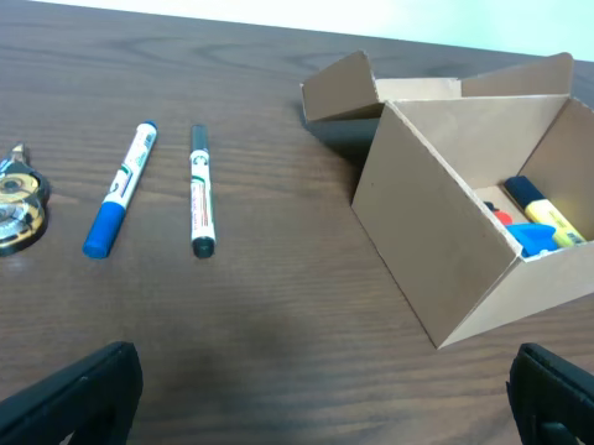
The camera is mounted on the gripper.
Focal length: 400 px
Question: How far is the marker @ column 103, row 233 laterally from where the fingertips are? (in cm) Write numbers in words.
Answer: Left by fourteen centimetres.

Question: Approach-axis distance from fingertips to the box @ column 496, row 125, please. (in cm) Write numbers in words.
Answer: Twenty-six centimetres.

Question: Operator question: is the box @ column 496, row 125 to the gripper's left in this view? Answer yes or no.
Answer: No.

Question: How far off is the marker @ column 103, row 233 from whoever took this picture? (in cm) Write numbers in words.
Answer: Twenty-five centimetres.

